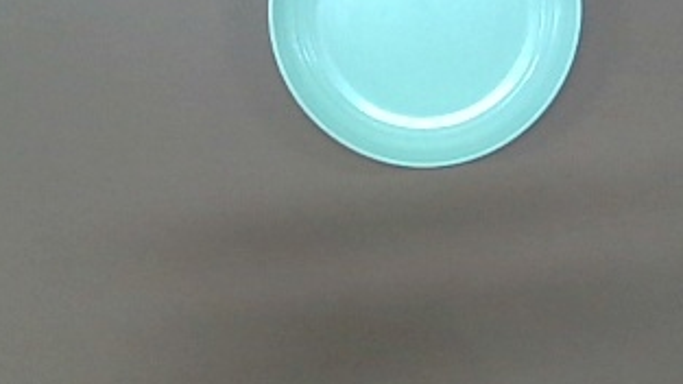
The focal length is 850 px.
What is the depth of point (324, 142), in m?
0.574
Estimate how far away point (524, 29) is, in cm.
55.3
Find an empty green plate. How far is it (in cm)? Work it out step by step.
Position in the image: (424, 9)
Endpoints: (267, 10), (581, 10)
Span in pixels = 581 - 267 = 314 px
Actual span ≈ 19.9 cm
Depth = focal length × actual span / span in pixels = 850 × 19.9 / 314 = 53.9 cm
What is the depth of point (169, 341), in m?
0.595
